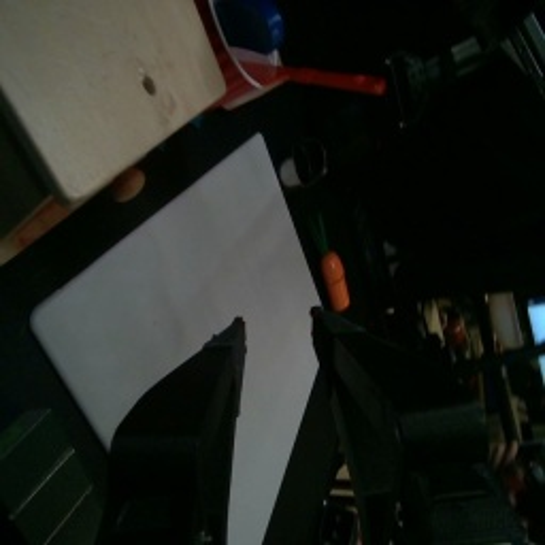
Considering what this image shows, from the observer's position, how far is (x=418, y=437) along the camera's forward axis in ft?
0.23

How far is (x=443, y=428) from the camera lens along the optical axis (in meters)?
0.07

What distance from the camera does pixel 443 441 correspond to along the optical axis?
0.234ft
